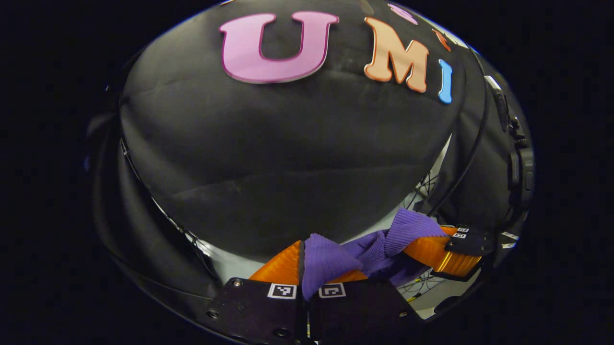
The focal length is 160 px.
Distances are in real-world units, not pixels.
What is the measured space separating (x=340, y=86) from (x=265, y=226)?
0.54 m

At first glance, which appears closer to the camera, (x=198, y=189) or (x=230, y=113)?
(x=230, y=113)

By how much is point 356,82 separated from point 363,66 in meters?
0.06

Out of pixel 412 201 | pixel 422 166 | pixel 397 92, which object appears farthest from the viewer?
pixel 412 201

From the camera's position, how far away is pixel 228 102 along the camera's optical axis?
11.20 inches

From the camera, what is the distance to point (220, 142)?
1.060ft

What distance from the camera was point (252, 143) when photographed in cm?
35.3

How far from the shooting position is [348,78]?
299 millimetres

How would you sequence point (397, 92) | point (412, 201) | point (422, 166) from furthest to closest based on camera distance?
point (412, 201) > point (422, 166) > point (397, 92)

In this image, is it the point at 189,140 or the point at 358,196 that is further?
the point at 358,196

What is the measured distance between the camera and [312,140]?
389 mm

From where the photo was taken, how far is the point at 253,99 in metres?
0.30

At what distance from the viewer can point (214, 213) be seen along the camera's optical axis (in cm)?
39.8

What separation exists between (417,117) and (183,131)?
69.1 cm

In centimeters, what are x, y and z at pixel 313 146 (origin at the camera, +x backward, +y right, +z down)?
(-40.0, 1.8, -8.8)

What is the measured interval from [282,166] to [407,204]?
118.5 cm

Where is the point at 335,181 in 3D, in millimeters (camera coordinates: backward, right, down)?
(-488, 93, 22)

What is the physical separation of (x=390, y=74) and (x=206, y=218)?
2.416ft

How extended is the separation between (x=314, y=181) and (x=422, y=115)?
1.538 ft

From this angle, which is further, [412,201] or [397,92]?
[412,201]

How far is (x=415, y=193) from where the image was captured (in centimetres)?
114.7

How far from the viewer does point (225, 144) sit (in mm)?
331

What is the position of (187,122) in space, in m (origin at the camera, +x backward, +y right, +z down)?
(-0.264, -0.284, -0.143)
